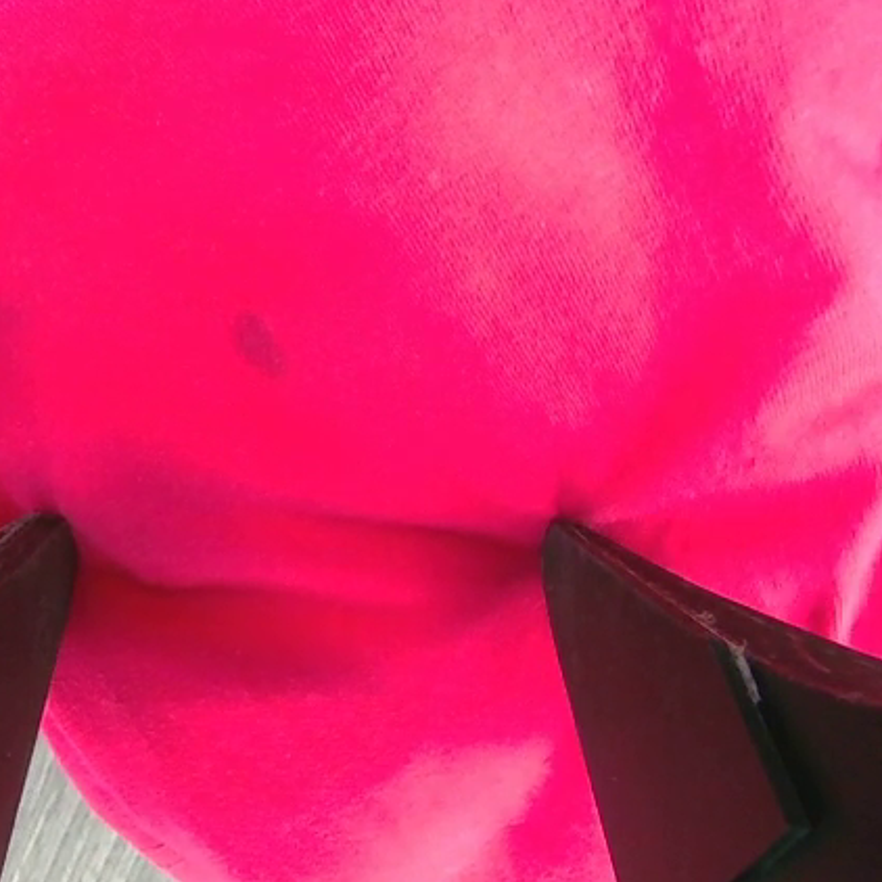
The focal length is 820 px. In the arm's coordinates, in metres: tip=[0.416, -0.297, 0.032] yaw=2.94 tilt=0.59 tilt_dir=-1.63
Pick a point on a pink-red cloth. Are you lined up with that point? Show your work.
Pink-red cloth: at (316, 262)
Where the gripper would land: (307, 535)
Error right in the image: about 0.003 m
Error up in the image: about 0.050 m
Image right, in the arm's axes = (cos(yaw), sin(yaw)) = (cos(2.94), sin(2.94)) = (-0.980, 0.200)
Image up, in the arm's axes = (-sin(yaw), cos(yaw)) = (-0.200, -0.980)
Move = error right * image right + error up * image up = 0.003 * (-0.980, 0.200) + 0.050 * (-0.200, -0.980) = (-0.013, -0.048) m
Target = tip + move = (0.416, -0.297) + (-0.013, -0.048) = (0.403, -0.345) m
Distance to move = sqrt((-0.013)^2 + (-0.048)^2) = 0.050 m
Lined up (within 0.02 m)? 0.050 >= 0.02, so no
